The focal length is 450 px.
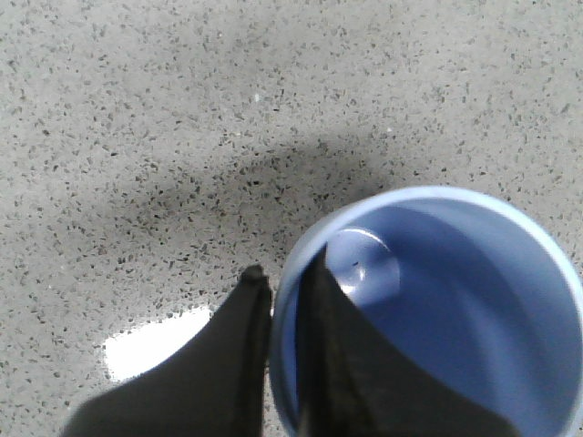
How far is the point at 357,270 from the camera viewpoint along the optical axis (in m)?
0.212

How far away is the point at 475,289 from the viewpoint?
155 millimetres

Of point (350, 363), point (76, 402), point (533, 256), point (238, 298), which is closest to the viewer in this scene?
point (350, 363)

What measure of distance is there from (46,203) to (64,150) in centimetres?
2.5

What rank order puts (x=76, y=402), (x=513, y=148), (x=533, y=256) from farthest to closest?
(x=513, y=148), (x=76, y=402), (x=533, y=256)

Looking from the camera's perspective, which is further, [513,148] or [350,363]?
[513,148]

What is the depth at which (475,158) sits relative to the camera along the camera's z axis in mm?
220

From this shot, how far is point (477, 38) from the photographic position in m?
0.222

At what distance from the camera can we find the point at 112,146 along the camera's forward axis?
205 mm

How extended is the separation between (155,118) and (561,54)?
0.202 metres

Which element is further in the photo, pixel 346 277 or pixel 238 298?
pixel 346 277

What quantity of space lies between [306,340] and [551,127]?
0.618ft

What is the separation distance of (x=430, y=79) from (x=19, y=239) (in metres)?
0.204

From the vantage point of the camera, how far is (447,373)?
15.6 centimetres

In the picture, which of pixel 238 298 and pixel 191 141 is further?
pixel 191 141

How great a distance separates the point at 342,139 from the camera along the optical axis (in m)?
0.214

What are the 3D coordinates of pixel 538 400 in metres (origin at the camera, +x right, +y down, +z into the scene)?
(0.066, 0.054, 0.121)

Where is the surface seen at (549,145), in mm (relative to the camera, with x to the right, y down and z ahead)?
(128, -26, 224)

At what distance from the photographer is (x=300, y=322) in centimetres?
11.1

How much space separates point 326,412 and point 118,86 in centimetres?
17.8

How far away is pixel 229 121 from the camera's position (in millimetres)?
210

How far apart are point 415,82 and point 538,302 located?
125 mm

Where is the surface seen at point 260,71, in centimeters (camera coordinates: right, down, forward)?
(-1.5, -6.0, 21.2)
